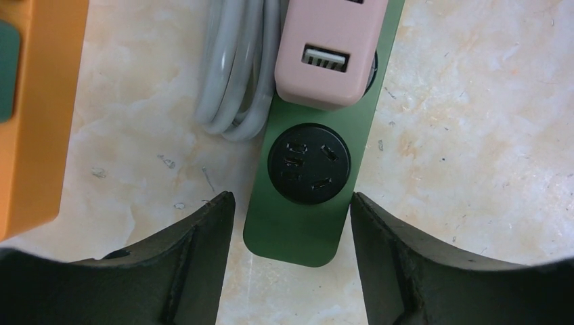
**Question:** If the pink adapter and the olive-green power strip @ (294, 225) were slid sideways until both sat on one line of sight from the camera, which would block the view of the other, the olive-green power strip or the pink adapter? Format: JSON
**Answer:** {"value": "the pink adapter"}

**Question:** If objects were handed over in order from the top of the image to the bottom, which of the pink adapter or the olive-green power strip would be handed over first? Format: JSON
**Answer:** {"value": "the pink adapter"}

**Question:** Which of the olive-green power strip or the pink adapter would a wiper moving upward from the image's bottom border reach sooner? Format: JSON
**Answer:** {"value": "the olive-green power strip"}

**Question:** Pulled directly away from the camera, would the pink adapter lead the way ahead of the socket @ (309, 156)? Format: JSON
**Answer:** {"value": "no"}

